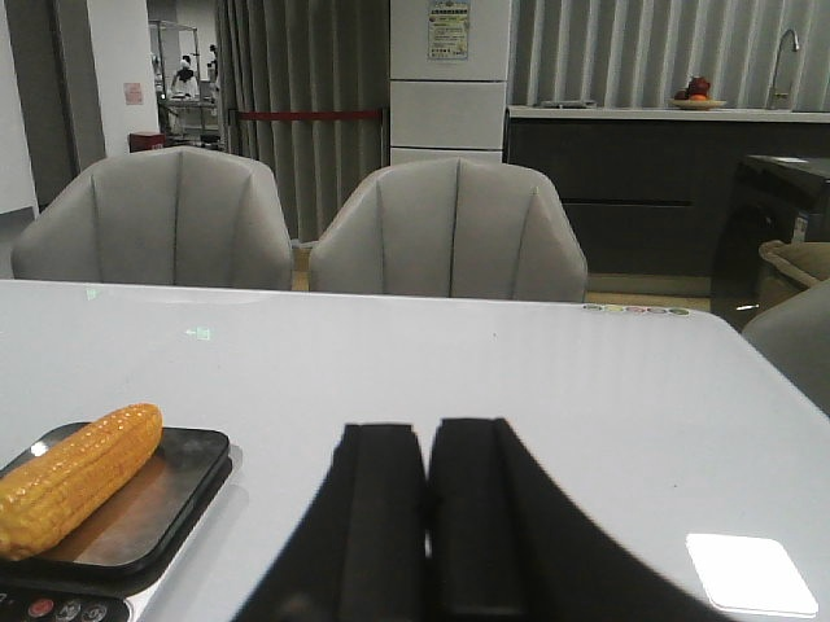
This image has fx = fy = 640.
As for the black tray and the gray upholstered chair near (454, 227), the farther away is the gray upholstered chair.
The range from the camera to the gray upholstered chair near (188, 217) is 121.8 cm.
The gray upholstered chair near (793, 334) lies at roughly 74.0 cm from the camera.
